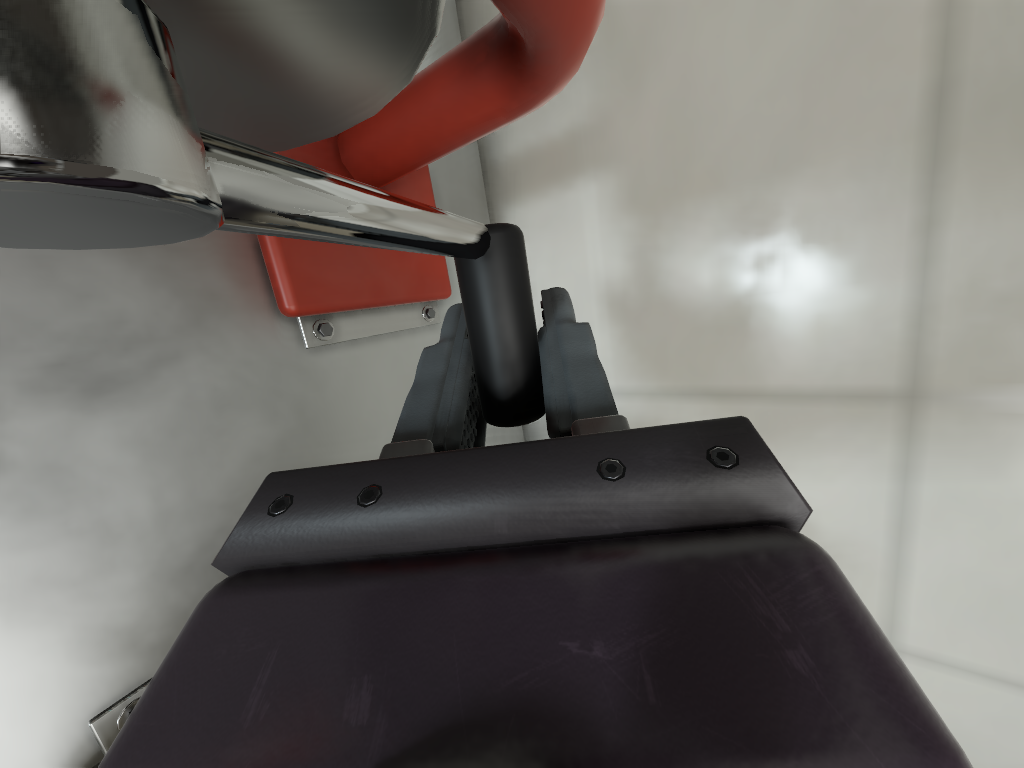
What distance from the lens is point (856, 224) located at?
0.22 m

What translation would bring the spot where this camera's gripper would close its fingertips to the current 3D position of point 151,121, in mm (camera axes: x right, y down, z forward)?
(-27, 5, -124)

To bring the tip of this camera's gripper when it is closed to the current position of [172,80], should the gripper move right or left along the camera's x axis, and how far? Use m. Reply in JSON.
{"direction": "left", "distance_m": 0.028}

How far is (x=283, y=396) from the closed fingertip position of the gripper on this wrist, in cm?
13.9

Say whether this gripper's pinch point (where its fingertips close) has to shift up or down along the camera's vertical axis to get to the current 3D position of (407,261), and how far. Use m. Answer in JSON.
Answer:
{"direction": "up", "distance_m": 0.061}

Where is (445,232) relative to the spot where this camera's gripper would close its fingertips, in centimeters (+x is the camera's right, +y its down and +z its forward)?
(-1.4, -0.8, -7.4)

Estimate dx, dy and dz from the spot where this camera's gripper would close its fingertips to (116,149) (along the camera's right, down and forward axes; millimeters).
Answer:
(-27, 8, -127)

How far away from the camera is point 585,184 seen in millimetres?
302

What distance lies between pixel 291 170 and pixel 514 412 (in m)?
0.08

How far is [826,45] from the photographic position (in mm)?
209

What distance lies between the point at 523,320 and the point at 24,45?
9.1 centimetres

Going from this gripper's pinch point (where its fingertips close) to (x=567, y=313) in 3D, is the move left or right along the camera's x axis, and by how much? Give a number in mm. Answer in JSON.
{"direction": "right", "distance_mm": 19}

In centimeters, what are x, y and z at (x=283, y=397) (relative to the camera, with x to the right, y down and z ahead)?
(-12.6, 0.7, 20.0)

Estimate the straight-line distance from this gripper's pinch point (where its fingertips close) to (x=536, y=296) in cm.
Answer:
21.3

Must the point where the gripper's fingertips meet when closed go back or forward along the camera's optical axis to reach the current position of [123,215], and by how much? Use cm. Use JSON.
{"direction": "back", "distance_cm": 12.2}

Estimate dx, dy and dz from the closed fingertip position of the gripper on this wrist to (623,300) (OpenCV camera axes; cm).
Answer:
(9.5, -4.7, 15.8)

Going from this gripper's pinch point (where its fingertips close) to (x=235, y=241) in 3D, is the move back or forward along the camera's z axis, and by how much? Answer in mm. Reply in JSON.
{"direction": "forward", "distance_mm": 31}

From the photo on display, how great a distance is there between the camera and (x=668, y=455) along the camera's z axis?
0.06 m

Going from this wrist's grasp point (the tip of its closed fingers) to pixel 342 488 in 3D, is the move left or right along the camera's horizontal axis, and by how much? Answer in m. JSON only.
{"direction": "left", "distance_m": 0.032}
